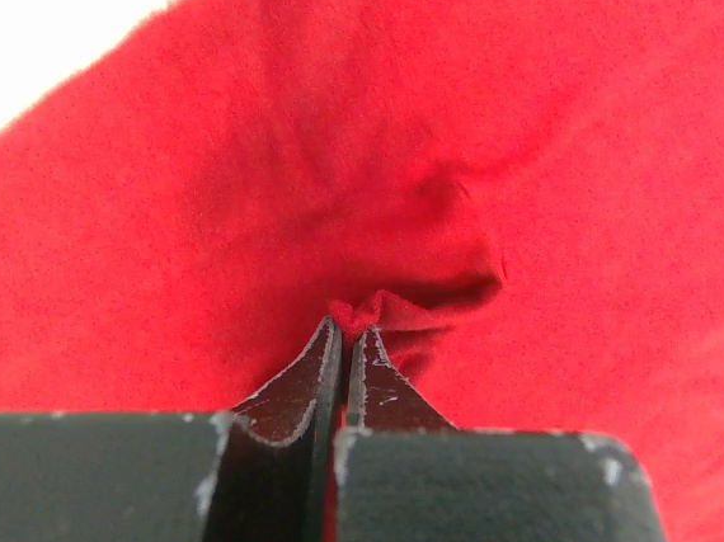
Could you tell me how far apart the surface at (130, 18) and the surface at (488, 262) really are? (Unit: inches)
4.9in
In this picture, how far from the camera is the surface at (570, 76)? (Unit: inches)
6.2in
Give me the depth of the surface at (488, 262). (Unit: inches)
6.6in
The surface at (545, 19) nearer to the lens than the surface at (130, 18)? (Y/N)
N
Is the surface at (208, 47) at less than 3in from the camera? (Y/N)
N
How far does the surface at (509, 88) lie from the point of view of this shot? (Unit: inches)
6.0in
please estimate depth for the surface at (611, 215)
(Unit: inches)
7.0in
